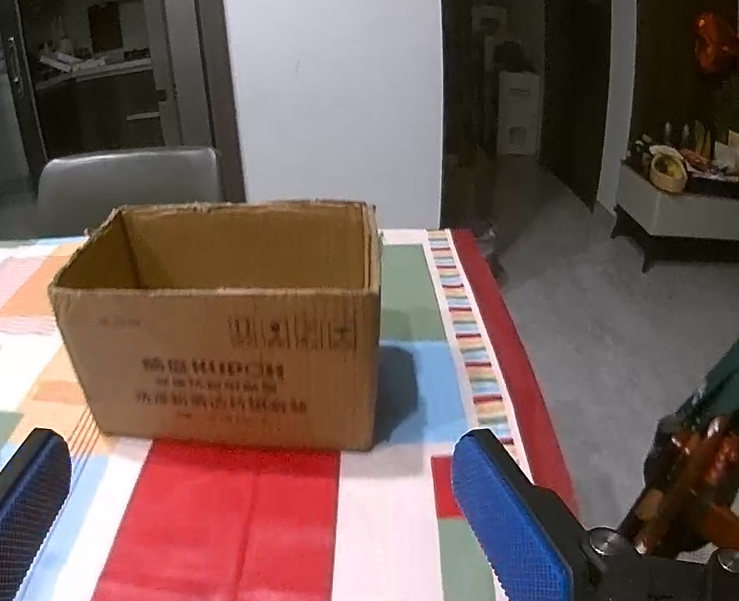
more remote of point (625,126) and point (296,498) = point (625,126)
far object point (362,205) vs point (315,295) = point (362,205)
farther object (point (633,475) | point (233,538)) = point (633,475)
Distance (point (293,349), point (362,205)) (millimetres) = 158
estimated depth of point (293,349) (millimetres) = 334
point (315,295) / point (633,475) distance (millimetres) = 1296
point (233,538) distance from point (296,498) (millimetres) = 56
